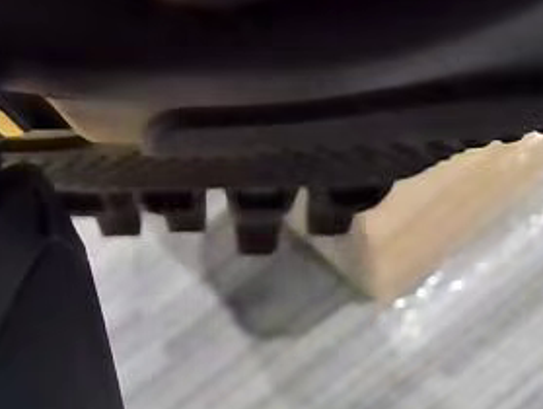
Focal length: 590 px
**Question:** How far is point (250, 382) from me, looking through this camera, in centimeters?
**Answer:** 68.8

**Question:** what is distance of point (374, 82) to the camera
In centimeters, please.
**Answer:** 6.6

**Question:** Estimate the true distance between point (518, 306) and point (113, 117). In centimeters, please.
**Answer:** 70.0

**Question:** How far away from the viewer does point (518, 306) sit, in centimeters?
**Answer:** 69.4

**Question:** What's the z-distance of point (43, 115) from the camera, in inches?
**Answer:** 2.8

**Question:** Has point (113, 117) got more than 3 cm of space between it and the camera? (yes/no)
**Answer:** Yes

